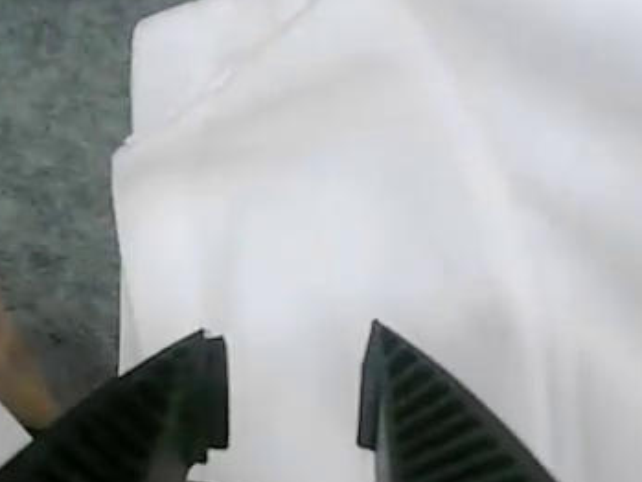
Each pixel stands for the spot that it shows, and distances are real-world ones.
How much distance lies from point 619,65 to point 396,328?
0.220 ft

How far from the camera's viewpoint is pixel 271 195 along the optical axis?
16.6 cm

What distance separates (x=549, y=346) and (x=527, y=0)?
7.3cm

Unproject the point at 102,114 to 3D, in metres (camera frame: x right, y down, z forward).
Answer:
(-0.043, -0.025, 0.161)

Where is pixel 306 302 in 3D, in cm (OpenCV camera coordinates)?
(-0.3, 1.3, 17.6)

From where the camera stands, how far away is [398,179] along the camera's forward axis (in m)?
0.164

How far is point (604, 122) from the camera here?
0.158 m

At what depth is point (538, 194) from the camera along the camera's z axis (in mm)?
166

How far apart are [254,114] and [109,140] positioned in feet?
0.100

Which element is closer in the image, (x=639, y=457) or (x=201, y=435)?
(x=201, y=435)

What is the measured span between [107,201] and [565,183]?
0.091m

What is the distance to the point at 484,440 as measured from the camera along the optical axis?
10.8 cm

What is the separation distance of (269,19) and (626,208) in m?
0.078

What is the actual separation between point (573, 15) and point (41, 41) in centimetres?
9.6

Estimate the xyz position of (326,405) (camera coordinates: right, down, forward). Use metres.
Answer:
(0.001, 0.037, 0.188)

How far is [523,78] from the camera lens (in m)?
0.155

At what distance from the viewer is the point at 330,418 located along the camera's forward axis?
0.621 ft

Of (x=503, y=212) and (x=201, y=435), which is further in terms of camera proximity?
(x=503, y=212)

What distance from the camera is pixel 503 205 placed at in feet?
0.547

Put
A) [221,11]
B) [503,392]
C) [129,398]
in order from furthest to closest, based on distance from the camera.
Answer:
1. [503,392]
2. [221,11]
3. [129,398]

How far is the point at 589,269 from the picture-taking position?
0.567 feet

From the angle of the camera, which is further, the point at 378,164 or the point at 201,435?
the point at 378,164

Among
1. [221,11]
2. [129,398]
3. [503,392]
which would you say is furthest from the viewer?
[503,392]
